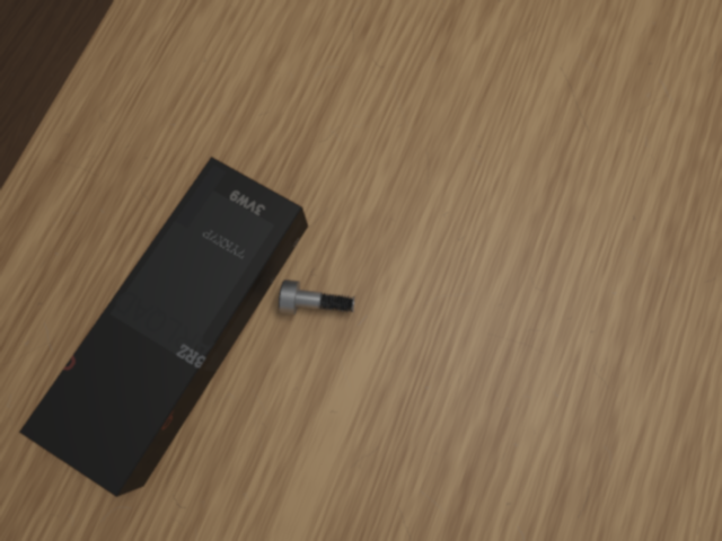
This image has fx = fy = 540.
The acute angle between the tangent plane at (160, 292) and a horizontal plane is 0°.
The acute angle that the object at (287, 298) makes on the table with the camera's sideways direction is 7°.
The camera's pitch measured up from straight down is 13°.
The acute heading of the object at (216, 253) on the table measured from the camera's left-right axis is 60°.
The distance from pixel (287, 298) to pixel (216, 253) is 52 mm.
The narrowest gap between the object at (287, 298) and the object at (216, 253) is 8 mm.
